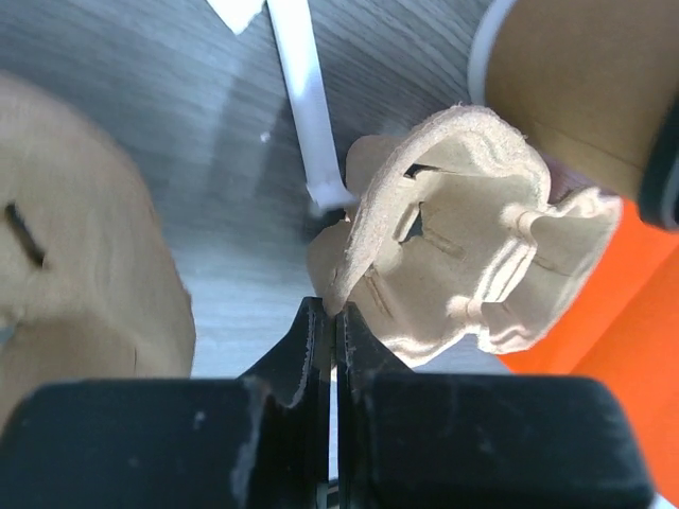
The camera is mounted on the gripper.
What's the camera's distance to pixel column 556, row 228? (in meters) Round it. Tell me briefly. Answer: The camera is separated from pixel column 556, row 228 by 0.20m.
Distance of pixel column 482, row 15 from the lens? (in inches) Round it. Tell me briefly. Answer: The distance from the camera to pixel column 482, row 15 is 7in.
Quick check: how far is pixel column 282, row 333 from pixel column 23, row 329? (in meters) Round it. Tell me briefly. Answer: Taking depth into account, pixel column 282, row 333 and pixel column 23, row 329 are 0.10m apart.
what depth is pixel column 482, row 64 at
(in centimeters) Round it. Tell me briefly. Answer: Pixel column 482, row 64 is at a depth of 17cm.
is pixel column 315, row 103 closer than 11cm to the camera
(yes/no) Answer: no
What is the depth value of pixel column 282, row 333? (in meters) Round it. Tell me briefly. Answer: The camera is separated from pixel column 282, row 333 by 0.20m.
